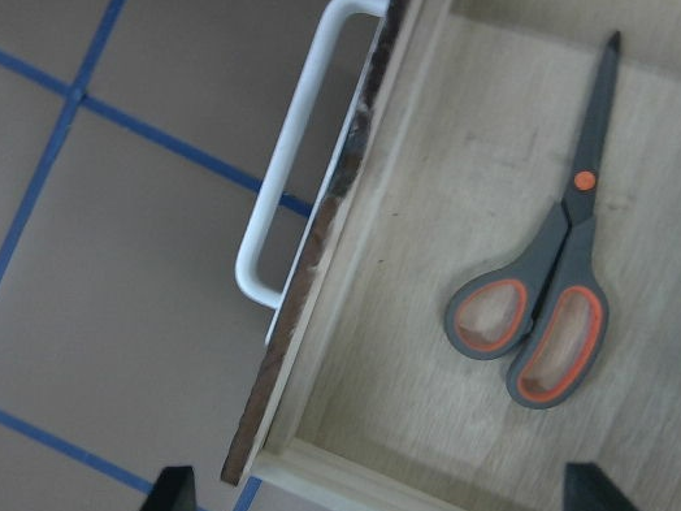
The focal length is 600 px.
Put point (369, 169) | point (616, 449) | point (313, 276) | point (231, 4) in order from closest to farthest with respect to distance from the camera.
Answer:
point (313, 276)
point (369, 169)
point (616, 449)
point (231, 4)

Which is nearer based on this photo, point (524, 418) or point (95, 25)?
point (524, 418)

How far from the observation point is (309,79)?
301 millimetres

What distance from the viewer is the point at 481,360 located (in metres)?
0.33

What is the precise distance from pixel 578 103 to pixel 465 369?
155 millimetres

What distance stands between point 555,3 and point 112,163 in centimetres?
31.2

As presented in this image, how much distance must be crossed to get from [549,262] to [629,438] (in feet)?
0.34

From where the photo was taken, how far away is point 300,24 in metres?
0.43

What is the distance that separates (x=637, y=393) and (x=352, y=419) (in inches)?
5.95

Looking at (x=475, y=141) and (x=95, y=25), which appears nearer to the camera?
(x=475, y=141)

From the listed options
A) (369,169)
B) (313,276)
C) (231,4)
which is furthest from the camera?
(231,4)

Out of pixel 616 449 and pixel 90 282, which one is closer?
pixel 616 449

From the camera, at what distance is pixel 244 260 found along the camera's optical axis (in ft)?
1.00

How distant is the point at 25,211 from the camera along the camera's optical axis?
44.1 centimetres

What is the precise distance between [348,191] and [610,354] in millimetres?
165

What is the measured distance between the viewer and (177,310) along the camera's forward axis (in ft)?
1.46

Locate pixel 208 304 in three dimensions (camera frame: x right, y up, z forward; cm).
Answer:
(-9.8, -3.7, 44.4)

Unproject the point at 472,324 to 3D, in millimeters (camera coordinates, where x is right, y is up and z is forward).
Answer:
(71, -37, 326)

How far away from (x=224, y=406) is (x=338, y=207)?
0.24 m

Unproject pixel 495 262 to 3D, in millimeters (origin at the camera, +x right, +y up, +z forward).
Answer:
(84, -4, 326)

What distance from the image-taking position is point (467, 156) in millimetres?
329

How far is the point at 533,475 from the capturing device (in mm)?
323

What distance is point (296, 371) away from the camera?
0.988 ft
